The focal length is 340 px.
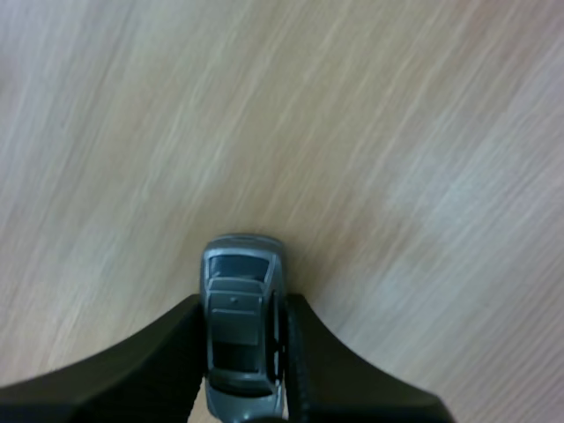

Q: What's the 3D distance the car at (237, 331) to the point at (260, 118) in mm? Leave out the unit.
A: 65
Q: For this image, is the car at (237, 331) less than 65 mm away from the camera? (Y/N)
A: N
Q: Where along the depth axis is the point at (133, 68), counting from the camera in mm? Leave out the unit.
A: 104
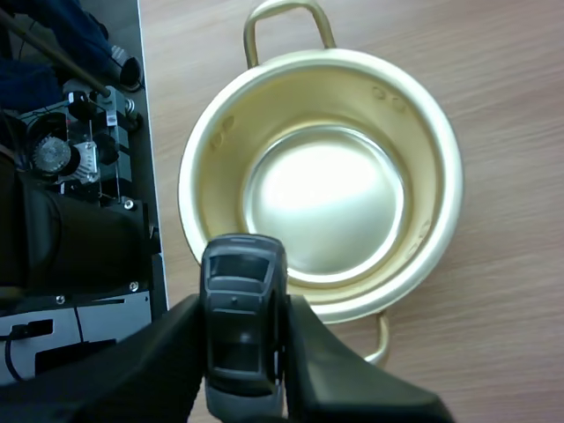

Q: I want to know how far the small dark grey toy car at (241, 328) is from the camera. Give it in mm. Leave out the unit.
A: 100
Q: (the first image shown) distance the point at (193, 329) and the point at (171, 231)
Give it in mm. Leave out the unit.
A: 36
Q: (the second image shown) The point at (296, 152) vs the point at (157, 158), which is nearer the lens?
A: point at (296, 152)
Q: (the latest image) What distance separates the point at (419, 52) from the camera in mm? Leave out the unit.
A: 291
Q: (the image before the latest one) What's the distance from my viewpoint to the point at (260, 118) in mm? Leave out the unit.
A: 106
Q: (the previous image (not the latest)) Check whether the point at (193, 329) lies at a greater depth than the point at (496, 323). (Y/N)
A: N
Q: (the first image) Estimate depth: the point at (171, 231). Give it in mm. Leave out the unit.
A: 118
